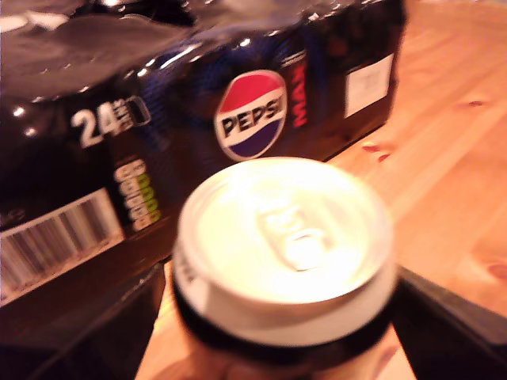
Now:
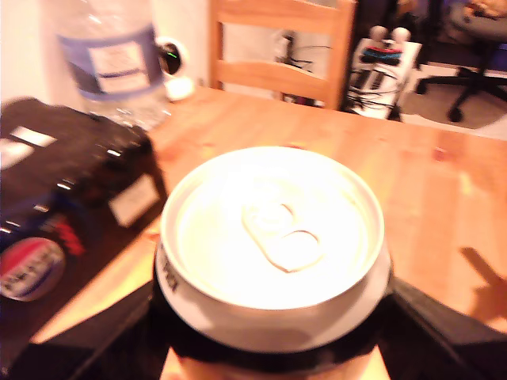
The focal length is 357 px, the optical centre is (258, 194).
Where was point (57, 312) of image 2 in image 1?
hidden
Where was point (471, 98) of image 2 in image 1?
out of view
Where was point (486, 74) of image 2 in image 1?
out of view
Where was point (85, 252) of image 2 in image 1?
[304, 132]
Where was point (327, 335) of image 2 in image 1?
moved
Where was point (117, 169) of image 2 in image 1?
[369, 27]
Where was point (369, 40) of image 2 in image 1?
out of view
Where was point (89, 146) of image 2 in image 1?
out of view
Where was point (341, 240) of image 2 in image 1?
moved
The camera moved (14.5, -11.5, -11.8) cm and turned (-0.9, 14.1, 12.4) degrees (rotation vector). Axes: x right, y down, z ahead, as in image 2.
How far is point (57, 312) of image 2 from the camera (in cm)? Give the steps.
Same point in image 1: hidden, so can't triangulate
Depth ≈ 38.0 cm
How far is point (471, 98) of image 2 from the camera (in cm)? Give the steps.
Same point in image 1: out of view, so can't triangulate
Depth ≈ 225.1 cm
